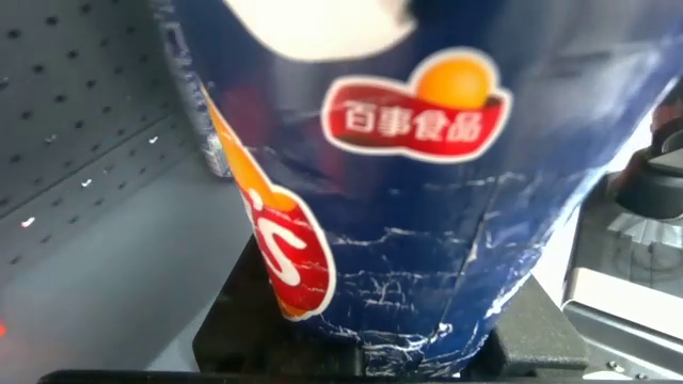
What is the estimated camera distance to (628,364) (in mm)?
374

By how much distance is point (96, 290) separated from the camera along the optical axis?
0.29 m

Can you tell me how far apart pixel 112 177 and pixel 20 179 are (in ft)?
0.22

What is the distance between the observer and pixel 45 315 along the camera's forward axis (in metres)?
0.27

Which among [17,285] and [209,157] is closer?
[17,285]

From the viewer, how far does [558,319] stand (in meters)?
0.07

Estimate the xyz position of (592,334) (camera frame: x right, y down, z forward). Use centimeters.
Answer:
(28.8, 15.8, 39.5)

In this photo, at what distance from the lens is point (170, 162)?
36.8 cm

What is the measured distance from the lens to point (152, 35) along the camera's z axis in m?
0.29

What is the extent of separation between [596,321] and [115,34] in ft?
1.81

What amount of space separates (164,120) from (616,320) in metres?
0.53

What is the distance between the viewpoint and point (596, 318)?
0.39m

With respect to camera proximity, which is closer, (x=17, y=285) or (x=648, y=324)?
(x=17, y=285)

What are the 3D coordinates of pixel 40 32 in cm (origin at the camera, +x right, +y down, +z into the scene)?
(-20.4, -11.2, 23.5)

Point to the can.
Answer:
[427,213]

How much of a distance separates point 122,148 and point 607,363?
54.4 cm

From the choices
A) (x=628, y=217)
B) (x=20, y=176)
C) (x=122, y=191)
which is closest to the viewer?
(x=20, y=176)

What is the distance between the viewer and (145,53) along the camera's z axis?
298mm
